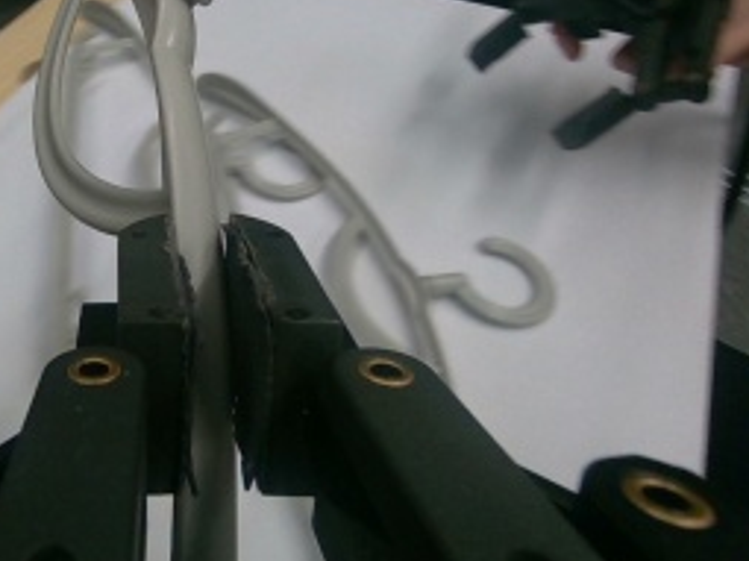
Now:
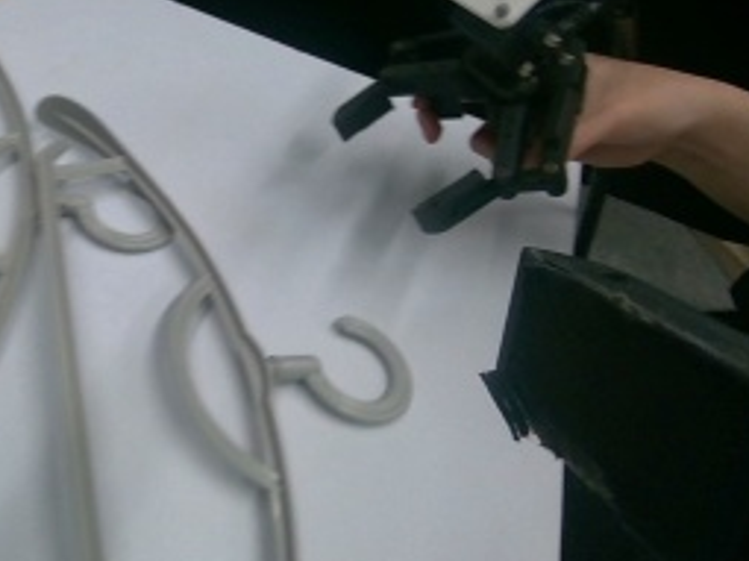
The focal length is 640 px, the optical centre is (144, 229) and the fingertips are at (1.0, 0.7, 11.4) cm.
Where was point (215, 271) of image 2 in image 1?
[367, 210]
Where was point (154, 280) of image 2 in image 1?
[313, 221]
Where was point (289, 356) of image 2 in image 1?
[439, 275]
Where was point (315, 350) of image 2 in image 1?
[463, 268]
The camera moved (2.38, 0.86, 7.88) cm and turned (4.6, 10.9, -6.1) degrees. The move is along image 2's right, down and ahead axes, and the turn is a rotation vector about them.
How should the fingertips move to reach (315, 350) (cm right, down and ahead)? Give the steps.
In image 1: (463, 268)
Lens distortion: small
With the camera's turn undone = (463, 268) rotated by (-4.6, -10.9, 6.1) degrees = (317, 341)
Disparity in y = 341 − 350 = -9 px, too small to triangulate
Estimated depth ≈ 35.1 cm
Right of the camera = (x − centre x) × depth ÷ focal length = (315 − 144) × 35.1 ÷ 640 = 9.4 cm
Down from the camera = (y − centre y) × depth ÷ focal length = (350 − 229) × 35.1 ÷ 640 = 6.6 cm
From the fingertips = (right, down, depth) − fingertips = (9.4, 6.6, 35.1) − (1.0, 0.7, 11.4) = (8.4, 5.9, 23.7) cm
Between the fingers? no
